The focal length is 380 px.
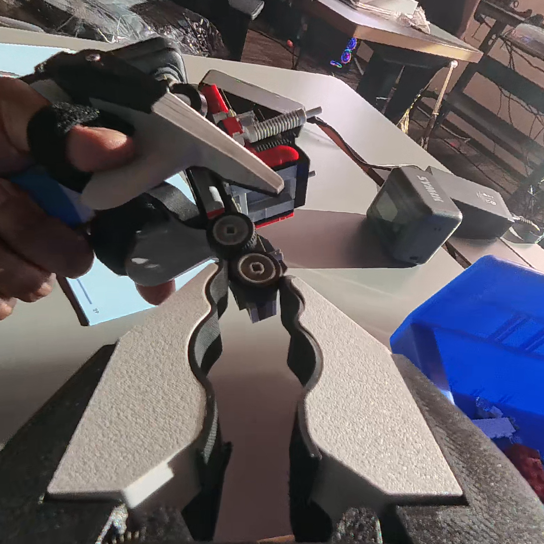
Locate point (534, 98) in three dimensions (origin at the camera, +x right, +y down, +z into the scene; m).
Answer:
(1.624, -1.044, 2.547)

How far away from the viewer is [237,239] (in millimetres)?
156

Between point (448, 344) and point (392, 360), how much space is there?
0.570 feet

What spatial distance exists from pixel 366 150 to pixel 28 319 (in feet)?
1.529

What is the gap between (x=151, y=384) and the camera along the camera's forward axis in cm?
8.1

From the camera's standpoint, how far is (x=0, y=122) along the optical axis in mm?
166

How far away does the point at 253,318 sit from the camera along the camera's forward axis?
0.157 meters

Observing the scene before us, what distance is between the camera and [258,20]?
4.005m

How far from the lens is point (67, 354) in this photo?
199mm

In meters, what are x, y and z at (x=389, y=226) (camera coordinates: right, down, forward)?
(0.110, -0.039, 0.367)

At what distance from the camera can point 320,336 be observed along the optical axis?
3.95 inches

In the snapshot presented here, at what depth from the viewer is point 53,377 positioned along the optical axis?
0.187m

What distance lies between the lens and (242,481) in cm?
18.0

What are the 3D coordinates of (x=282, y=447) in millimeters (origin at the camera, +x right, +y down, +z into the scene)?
(6, 97, 200)
